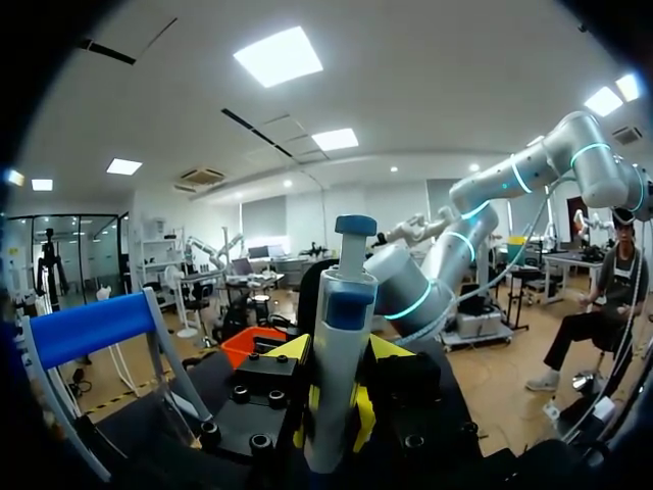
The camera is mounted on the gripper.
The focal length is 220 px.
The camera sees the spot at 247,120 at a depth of 81.2 inches.
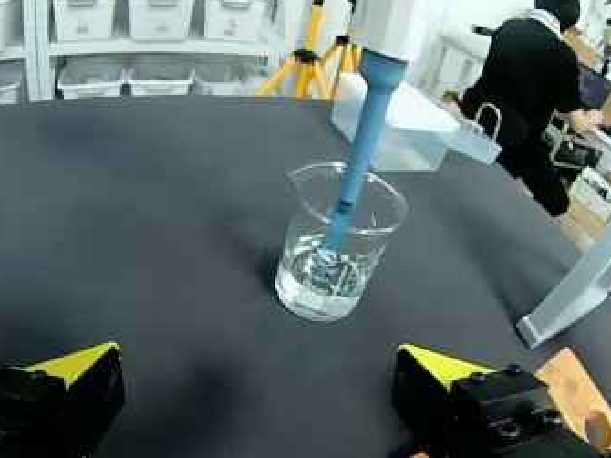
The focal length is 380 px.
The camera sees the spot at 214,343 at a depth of 8.3 inches.
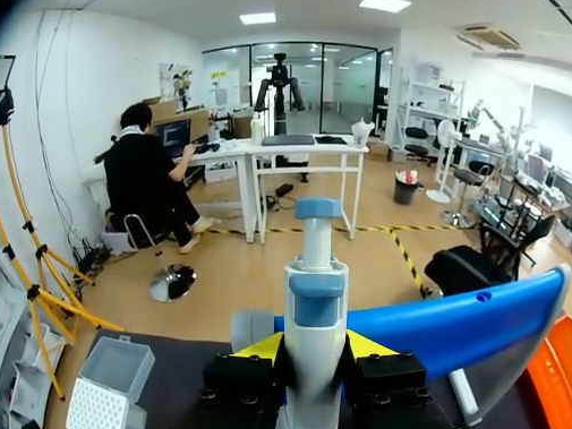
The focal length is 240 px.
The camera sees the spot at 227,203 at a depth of 91.3 inches.
